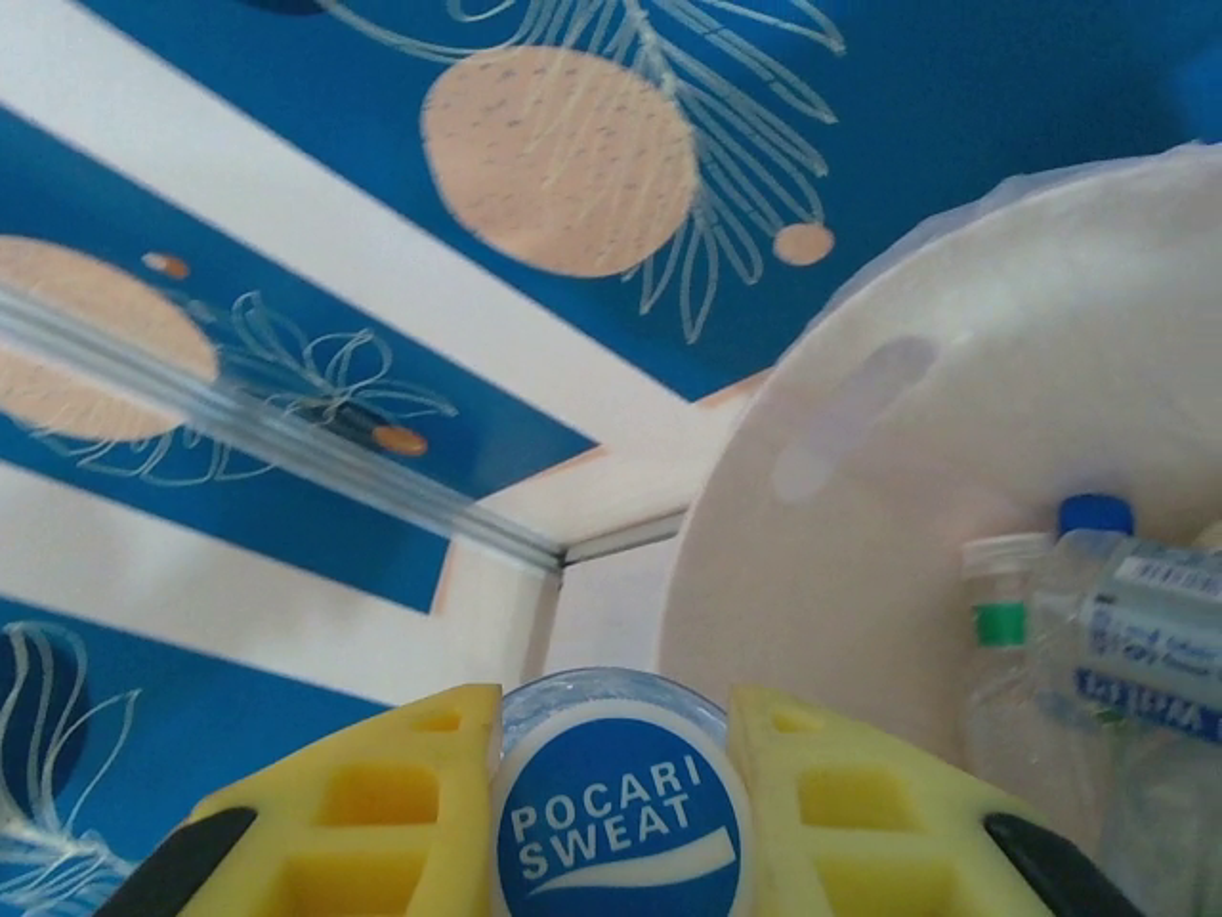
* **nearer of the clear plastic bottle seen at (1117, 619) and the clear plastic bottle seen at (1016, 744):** the clear plastic bottle seen at (1117, 619)
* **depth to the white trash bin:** 28.6 cm
